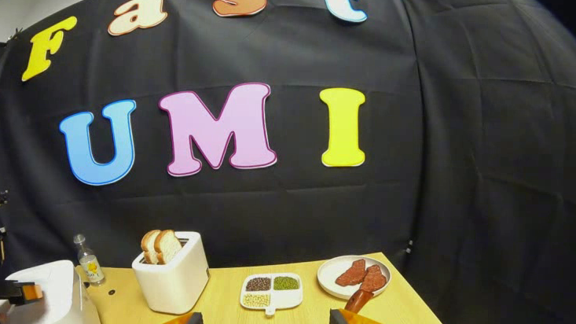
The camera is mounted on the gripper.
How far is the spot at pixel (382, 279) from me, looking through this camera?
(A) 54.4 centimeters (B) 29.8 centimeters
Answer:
(A)
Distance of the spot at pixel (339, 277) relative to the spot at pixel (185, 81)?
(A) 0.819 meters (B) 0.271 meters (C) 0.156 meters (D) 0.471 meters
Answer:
(A)
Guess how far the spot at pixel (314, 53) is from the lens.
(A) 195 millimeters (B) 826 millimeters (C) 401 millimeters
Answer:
(B)
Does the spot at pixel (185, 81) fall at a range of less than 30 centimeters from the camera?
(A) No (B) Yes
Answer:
(A)
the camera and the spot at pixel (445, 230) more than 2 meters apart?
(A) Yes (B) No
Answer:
(B)
